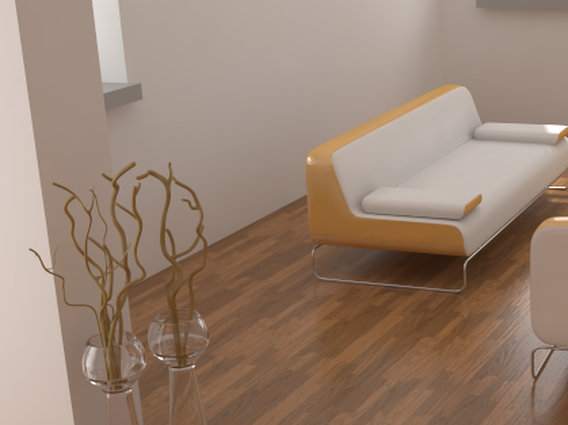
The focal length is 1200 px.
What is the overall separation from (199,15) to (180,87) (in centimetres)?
42

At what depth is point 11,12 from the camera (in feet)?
12.1

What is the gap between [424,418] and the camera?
4.39 m

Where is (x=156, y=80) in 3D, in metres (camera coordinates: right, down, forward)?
(-0.63, -0.66, 6.22)

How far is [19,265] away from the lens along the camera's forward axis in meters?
3.97

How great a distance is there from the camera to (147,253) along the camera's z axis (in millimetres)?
6252

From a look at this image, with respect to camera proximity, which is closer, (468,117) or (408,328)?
(408,328)

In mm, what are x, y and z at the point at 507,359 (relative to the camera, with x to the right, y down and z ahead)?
(915, 604, 4858)

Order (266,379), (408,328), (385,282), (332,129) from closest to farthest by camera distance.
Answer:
(266,379), (408,328), (385,282), (332,129)

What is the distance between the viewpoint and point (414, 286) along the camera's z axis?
583 centimetres

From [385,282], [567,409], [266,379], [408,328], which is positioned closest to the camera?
[567,409]

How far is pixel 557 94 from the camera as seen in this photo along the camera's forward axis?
9062 millimetres

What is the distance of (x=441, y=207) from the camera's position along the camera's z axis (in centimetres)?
565

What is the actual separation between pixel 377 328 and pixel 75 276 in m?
1.73

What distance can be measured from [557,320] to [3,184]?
205cm

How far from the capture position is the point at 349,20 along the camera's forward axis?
26.3 ft

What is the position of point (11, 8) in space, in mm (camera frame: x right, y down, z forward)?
(-791, -597, 3697)

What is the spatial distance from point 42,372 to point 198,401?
515mm

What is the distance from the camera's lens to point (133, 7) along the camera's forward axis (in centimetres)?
602

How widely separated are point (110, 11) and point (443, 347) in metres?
2.32

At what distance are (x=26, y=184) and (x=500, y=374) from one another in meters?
2.00

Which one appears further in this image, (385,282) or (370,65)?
(370,65)

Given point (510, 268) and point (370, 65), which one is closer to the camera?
point (510, 268)
